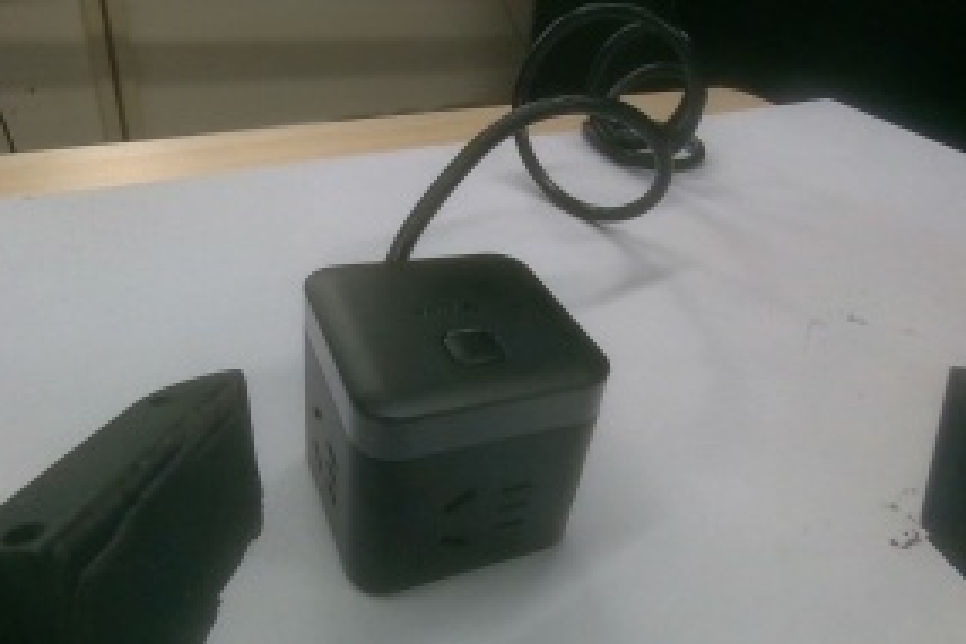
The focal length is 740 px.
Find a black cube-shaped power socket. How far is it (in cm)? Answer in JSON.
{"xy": [455, 367], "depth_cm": 15.6}
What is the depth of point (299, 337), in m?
0.251
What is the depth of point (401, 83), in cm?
159.3
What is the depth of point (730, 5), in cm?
113.5
